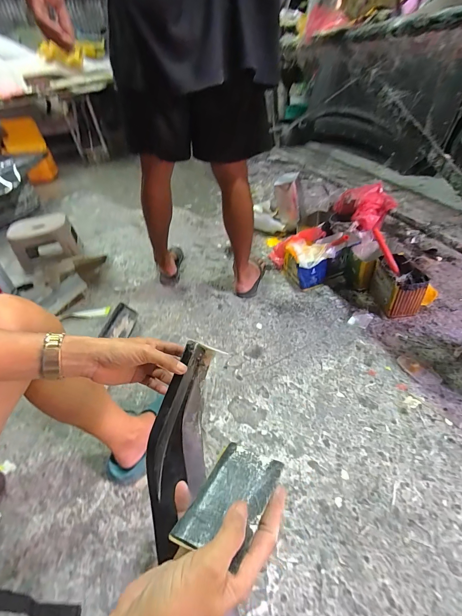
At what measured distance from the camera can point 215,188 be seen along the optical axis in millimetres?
1984

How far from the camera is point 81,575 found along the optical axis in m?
0.546

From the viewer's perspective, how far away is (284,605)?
19.59 inches

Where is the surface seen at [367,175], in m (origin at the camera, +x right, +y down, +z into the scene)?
(0.919, -0.892, 1.990)

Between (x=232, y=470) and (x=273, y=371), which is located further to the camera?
(x=273, y=371)

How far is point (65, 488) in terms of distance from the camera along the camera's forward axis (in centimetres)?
66.4

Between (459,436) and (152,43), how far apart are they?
1108 mm

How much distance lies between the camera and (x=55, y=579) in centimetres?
54.8

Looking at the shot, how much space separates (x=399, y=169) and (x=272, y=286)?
149.0 cm

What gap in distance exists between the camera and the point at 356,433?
27.78 inches

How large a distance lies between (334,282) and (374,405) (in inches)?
21.24

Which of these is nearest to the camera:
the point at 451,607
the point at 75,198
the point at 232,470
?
the point at 232,470

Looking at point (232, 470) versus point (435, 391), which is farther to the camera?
point (435, 391)

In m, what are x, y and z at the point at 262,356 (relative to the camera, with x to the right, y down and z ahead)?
(0.098, 0.148, 0.909)

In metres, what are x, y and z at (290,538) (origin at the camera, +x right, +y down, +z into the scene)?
(0.114, 0.438, 0.564)

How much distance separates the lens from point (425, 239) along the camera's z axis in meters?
1.295

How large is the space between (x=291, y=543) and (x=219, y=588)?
446mm

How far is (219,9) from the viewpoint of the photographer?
678 mm

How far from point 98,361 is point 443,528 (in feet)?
2.246

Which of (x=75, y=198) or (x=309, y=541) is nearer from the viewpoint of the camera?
(x=309, y=541)

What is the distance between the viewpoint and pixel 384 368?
2.738 feet

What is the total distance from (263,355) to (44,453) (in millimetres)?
624

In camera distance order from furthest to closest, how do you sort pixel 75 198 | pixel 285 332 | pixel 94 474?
pixel 75 198, pixel 285 332, pixel 94 474
